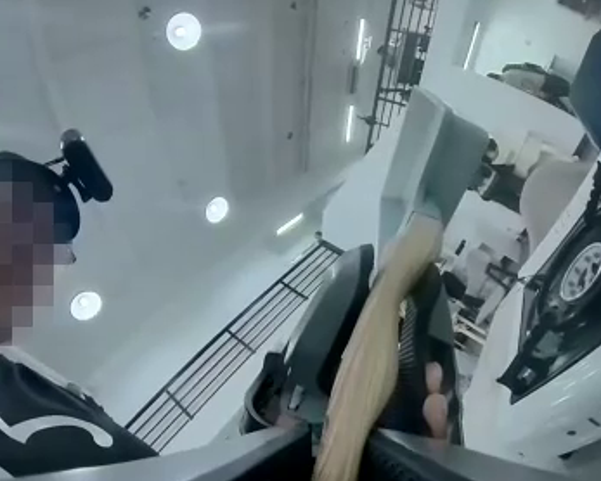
**Question:** Need depth of the point at (127,345) from the camera.
**Answer:** 4.24 meters

**Question:** Tell me how far into the scene the point at (390,134) sits, measured from the camera.
**Answer:** 3.73 meters

**Question:** Camera distance of the point at (226,239)?
**Answer:** 6.12 meters

**Question:** depth check: the point at (527,141) beyond the point at (277,300)? (Y/N)
**Answer:** N

**Question:** camera to the point at (182,258) distance pls
**Answer:** 5.40 meters

**Question:** Can you tell how far the point at (234,161) is from the camera?
**Answer:** 5.82 meters

**Question:** How much is the distance from the point at (527,141) to the point at (127,345)?
**Answer:** 6.95 meters

**Question:** Estimate the true distance between the point at (277,300) and the point at (234,161).
**Answer:** 3.18 meters

